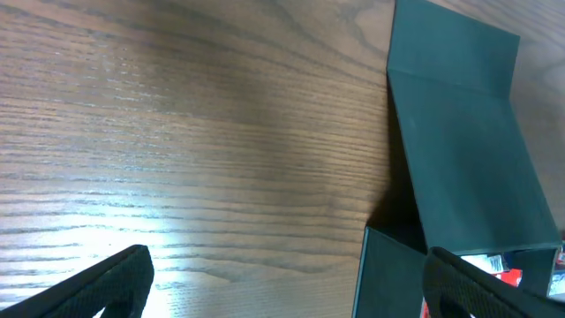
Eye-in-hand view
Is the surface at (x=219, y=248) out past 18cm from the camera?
yes
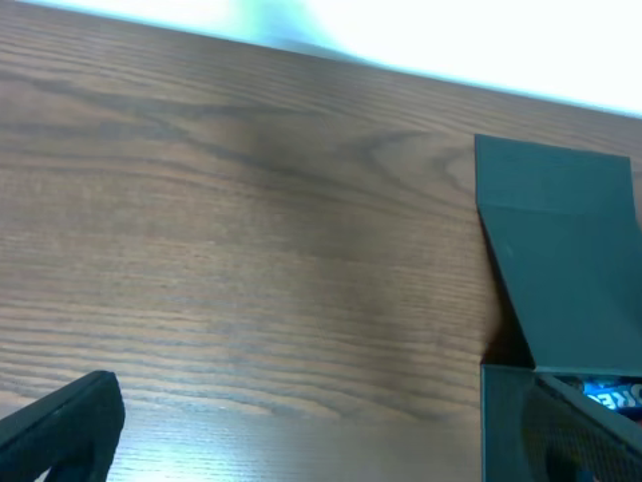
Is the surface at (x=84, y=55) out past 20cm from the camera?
yes
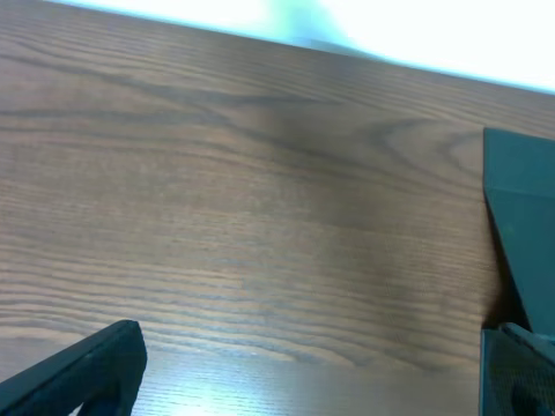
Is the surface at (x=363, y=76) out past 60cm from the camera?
no
